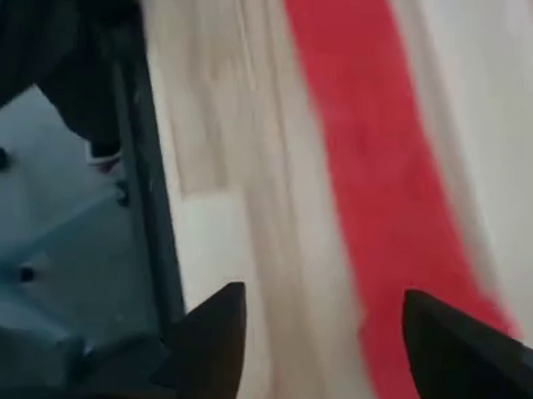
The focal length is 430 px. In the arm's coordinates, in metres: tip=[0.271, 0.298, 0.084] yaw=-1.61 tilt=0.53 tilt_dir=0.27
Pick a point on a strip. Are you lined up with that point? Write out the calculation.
Strip: pixel (377, 188)
Spot straight below the gripper: (345, 297)
Offset right in the image ≈ 0.015 m
Offset up in the image ≈ 0.050 m
Image right, in the arm's axes = (cos(yaw), sin(yaw)) = (cos(-1.61), sin(-1.61)) = (-0.039, -0.999)
Image up, in the arm's axes = (-sin(yaw), cos(yaw)) = (0.999, -0.039)
Move = offset right * image right + offset up * image up = 0.015 * (-0.039, -0.999) + 0.050 * (0.999, -0.039) = (0.049, -0.017) m
Goal = tip + move = (0.271, 0.298) + (0.049, -0.017) = (0.320, 0.281) m
Distance to move = sqrt(0.049^2 + (-0.017)^2) = 0.052 m
Lined up (within 0.02 m)? 0.052 >= 0.02, so no
